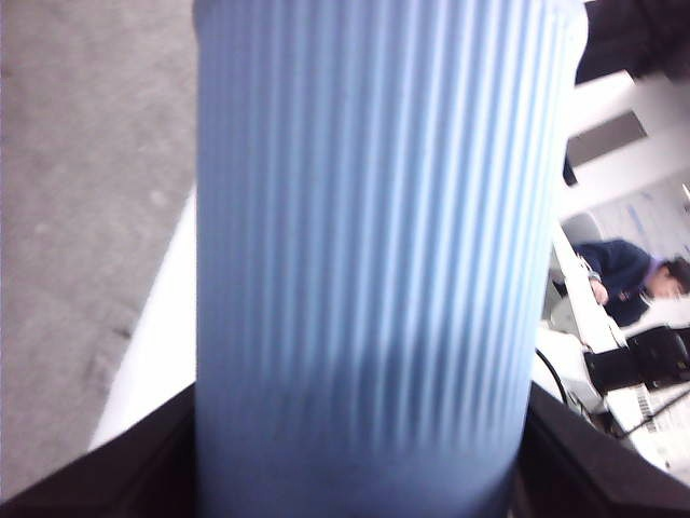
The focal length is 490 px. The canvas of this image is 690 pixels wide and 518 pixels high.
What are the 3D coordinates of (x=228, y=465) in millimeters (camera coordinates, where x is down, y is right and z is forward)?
(31, -20, 73)

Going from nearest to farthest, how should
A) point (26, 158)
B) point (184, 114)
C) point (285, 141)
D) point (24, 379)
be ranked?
point (285, 141) < point (24, 379) < point (26, 158) < point (184, 114)

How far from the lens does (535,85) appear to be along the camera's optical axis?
0.207ft

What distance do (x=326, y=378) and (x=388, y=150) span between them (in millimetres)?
30

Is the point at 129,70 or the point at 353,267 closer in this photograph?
the point at 353,267

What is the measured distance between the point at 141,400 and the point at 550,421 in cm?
24.9

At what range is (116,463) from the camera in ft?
0.215

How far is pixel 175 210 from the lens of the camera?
0.344 m

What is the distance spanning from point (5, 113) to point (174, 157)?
111 millimetres

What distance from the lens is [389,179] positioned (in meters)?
0.060

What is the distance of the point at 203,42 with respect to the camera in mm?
67

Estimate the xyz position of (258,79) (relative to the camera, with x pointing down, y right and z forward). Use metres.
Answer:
(-0.022, -0.012, 0.060)

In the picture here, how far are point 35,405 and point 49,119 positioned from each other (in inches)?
6.50

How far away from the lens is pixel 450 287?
6.4 cm

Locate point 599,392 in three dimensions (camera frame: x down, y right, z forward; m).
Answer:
(0.170, 0.306, 0.626)

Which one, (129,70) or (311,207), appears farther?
(129,70)

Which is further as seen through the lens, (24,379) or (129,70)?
(129,70)

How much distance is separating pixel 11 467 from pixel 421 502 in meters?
0.220

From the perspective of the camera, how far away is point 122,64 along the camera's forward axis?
35.5 cm

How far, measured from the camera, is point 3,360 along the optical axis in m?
0.223

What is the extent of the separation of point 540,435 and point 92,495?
0.065 m

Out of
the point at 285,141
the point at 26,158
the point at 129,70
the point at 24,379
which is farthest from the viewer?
the point at 129,70

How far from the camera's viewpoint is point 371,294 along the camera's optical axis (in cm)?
6.2
